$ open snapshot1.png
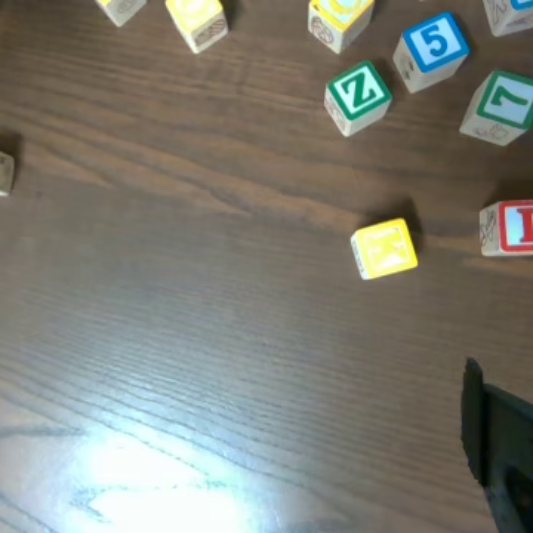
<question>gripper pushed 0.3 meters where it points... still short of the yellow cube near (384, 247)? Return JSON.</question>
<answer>{"answer": false}</answer>
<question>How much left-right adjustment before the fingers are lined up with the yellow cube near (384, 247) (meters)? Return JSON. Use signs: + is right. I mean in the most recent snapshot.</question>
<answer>{"right_m": 0.106}</answer>
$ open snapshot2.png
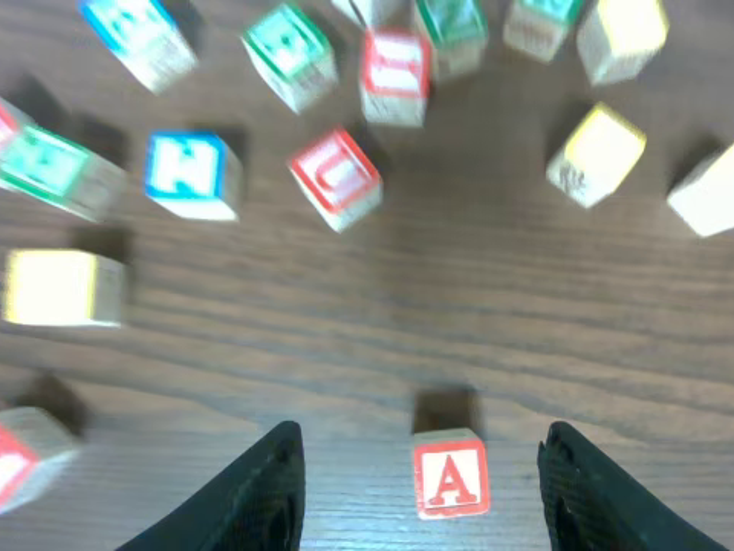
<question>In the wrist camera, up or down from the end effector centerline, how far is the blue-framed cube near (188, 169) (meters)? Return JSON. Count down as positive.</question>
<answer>{"down_m": -0.019}</answer>
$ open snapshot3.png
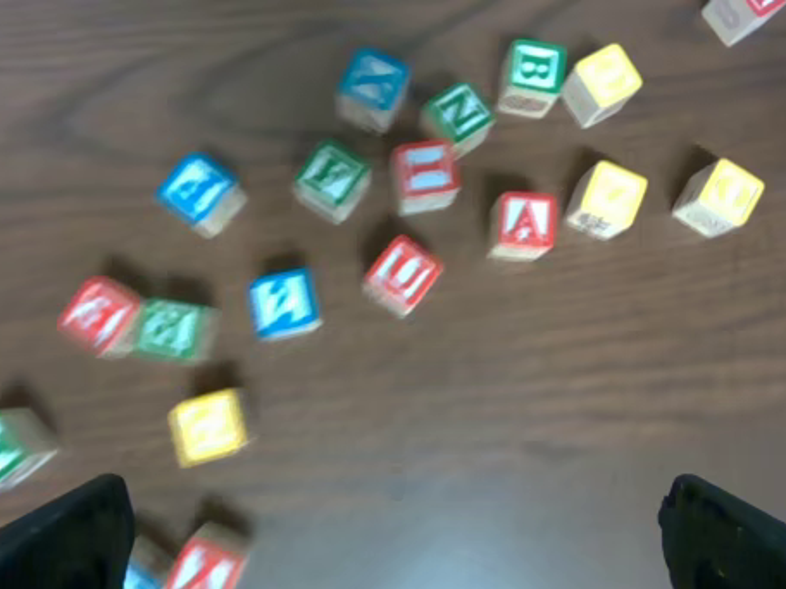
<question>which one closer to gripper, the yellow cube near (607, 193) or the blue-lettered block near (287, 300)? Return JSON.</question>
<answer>{"answer": "blue-lettered block"}</answer>
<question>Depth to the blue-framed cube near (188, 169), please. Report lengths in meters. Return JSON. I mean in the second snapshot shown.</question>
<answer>{"answer_m": 0.217}</answer>
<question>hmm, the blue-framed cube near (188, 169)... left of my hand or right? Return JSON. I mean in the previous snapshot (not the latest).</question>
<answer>{"answer": "left"}</answer>
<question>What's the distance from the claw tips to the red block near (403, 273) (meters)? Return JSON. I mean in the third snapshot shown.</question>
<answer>{"answer_m": 0.210}</answer>
